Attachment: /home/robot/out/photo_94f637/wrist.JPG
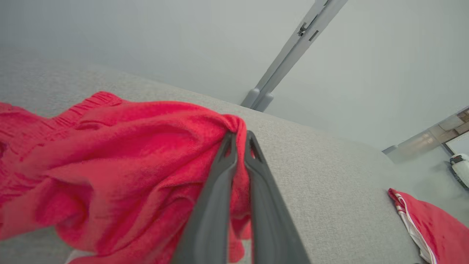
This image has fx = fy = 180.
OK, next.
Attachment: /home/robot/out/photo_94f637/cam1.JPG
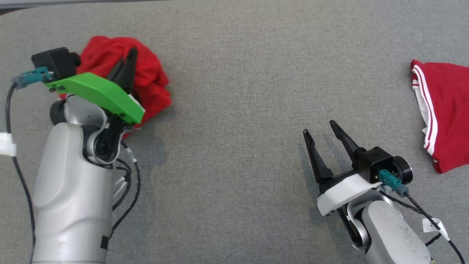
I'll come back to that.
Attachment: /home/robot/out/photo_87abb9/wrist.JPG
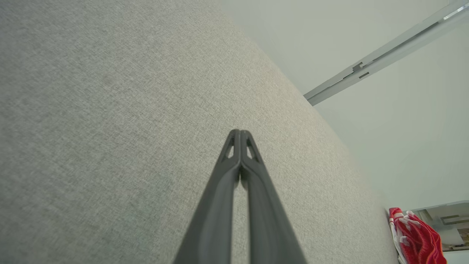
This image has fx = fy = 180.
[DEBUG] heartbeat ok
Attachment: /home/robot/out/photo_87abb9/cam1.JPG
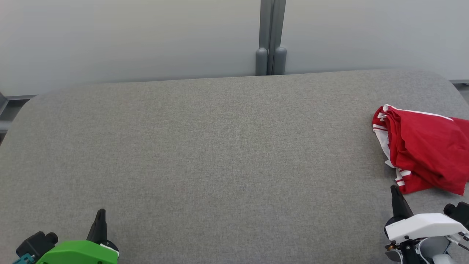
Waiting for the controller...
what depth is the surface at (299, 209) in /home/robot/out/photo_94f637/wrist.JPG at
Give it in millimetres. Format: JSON {"answer_mm": 240}
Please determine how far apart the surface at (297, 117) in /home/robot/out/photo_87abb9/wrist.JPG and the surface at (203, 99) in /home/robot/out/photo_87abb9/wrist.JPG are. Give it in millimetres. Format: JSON {"answer_mm": 198}
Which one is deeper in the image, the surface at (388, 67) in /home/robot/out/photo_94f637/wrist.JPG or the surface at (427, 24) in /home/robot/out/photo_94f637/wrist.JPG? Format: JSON {"answer": "surface at (388, 67) in /home/robot/out/photo_94f637/wrist.JPG"}
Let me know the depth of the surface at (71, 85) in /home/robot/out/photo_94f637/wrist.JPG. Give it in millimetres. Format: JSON {"answer_mm": 205}
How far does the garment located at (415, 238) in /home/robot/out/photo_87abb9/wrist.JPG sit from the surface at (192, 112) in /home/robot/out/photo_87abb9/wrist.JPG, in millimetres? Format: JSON {"answer_mm": 550}
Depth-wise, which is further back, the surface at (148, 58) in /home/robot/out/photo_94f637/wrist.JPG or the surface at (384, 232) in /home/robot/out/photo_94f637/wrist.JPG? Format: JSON {"answer": "surface at (148, 58) in /home/robot/out/photo_94f637/wrist.JPG"}
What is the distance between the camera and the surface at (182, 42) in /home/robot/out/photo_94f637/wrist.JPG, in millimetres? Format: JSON {"answer_mm": 490}
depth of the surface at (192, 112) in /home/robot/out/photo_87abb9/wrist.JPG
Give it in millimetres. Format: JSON {"answer_mm": 173}
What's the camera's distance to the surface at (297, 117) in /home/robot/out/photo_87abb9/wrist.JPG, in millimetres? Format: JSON {"answer_mm": 321}
